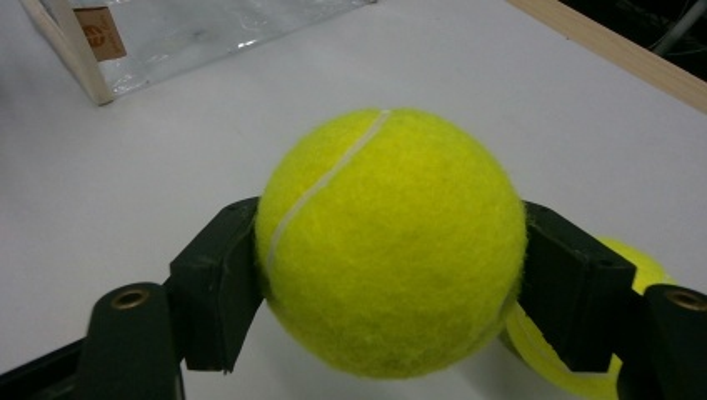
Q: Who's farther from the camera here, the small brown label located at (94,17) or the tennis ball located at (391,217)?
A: the small brown label
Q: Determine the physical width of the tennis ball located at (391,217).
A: 6 cm
